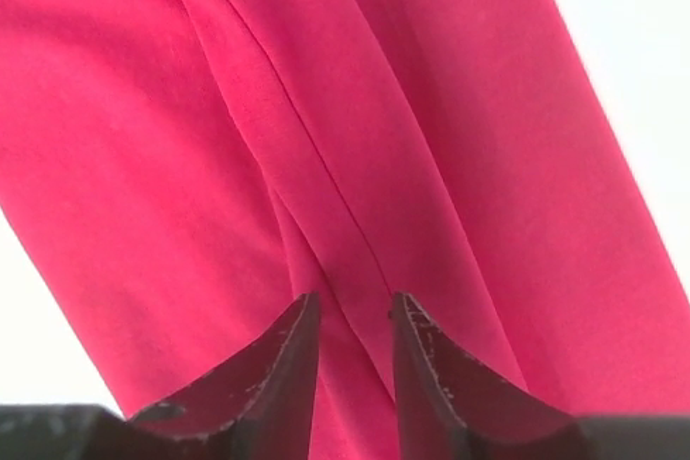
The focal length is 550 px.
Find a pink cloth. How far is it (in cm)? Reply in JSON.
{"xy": [220, 113], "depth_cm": 17.1}
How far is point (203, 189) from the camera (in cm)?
17.3
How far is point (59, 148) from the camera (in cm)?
17.1
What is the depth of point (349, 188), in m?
0.17
